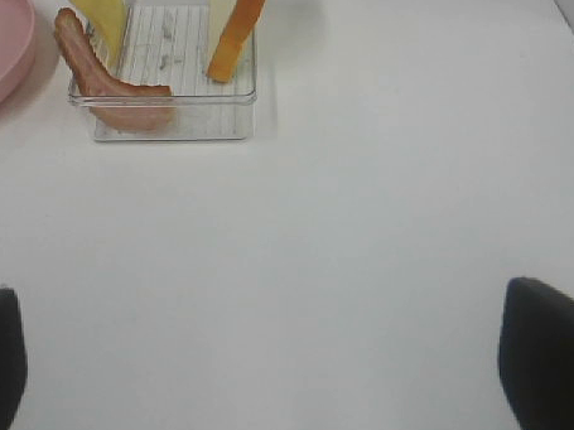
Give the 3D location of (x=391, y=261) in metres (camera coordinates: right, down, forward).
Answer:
(0.067, 0.030, 0.415)

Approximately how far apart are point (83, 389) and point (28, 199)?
148 millimetres

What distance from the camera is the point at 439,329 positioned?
1.275 feet

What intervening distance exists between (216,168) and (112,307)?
0.415 ft

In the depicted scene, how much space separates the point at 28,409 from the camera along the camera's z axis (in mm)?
352

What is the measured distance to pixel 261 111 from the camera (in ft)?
1.620

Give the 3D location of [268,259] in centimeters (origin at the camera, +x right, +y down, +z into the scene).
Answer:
(-1.2, 2.9, 41.4)

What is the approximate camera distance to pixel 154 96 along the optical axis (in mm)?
436

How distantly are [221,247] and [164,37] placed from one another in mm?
228

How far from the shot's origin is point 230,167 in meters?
0.459

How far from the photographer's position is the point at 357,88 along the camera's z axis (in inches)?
20.19

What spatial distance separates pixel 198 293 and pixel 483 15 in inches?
14.74

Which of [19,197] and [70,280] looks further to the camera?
[19,197]

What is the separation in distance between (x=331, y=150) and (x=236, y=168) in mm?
73

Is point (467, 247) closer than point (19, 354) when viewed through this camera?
No

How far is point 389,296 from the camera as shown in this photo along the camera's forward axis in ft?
1.312

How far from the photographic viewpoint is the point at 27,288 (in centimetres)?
39.5

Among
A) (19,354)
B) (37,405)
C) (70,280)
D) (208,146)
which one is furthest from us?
(208,146)

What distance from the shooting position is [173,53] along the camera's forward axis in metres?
0.530

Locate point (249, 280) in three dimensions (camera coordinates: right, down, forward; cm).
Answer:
(-2.4, 4.1, 40.4)

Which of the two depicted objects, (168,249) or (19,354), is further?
(168,249)

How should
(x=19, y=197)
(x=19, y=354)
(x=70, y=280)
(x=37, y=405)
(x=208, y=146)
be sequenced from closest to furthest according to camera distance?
(x=19, y=354)
(x=37, y=405)
(x=70, y=280)
(x=19, y=197)
(x=208, y=146)

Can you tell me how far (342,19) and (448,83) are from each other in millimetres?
118
